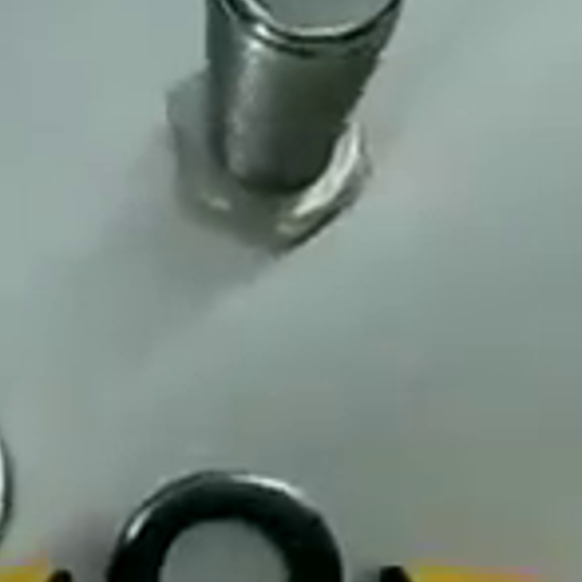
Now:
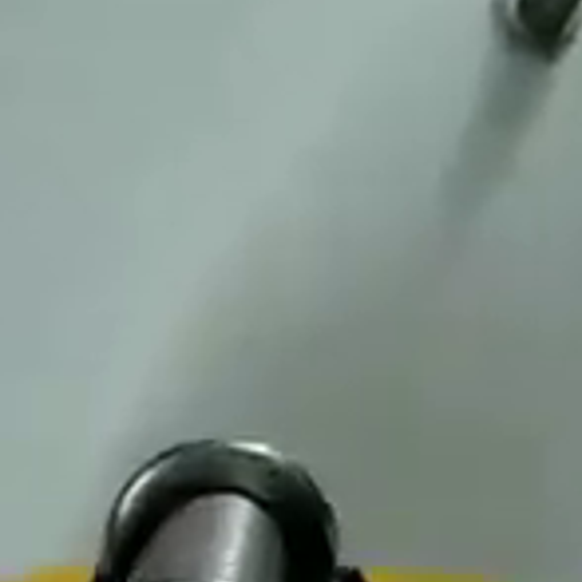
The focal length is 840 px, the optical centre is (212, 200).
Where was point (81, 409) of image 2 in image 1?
[162, 7]
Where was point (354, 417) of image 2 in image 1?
[412, 91]
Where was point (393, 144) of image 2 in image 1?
out of view
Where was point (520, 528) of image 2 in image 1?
[541, 255]
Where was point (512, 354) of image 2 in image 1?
[565, 92]
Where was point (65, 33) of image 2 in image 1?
out of view
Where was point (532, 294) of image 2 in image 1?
out of view
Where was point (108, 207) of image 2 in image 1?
out of view
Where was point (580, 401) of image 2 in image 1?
out of view
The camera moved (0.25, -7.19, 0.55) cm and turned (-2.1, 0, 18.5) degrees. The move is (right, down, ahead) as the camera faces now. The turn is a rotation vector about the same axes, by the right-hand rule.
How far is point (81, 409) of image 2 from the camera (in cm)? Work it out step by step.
Match in image 1: (162, 7)
Lens distortion: too large to triangulate
Depth ≈ 14.2 cm
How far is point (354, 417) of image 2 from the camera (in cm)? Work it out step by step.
Match in image 1: (412, 91)
Lens distortion: too large to triangulate
Depth ≈ 13.9 cm
